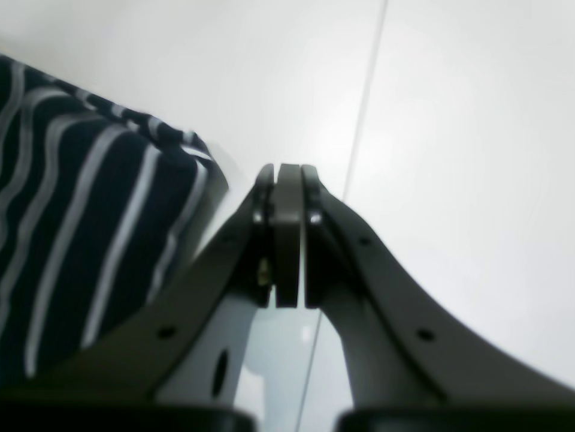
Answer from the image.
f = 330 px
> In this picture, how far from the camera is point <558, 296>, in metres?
0.186 m
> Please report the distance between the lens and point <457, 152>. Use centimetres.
18.6 cm
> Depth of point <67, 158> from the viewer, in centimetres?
19.4 cm
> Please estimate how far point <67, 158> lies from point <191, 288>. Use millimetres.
173 mm
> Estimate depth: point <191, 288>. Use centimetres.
6.8 cm
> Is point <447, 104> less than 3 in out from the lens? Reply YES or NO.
NO
